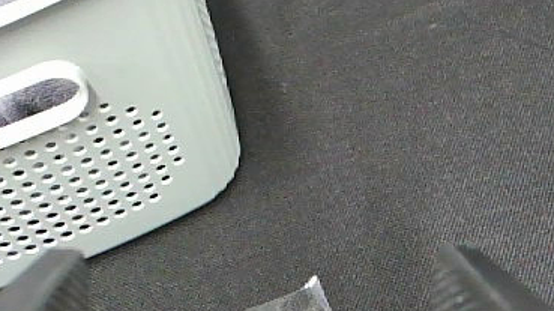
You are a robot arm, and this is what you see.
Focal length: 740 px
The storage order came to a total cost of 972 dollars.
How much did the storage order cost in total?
972 dollars

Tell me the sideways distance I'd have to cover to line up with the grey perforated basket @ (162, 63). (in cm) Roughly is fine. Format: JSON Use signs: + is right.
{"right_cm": -4}

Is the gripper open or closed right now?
The gripper is open, with its two fingers far apart.

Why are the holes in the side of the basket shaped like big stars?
They aren't stars; the holes are small and round.

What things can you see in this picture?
I can see a pale grey basket with holes, a small clear or shiny piece of something at the bottom edge, two gripper fingertips and a dark cloth-like surface.

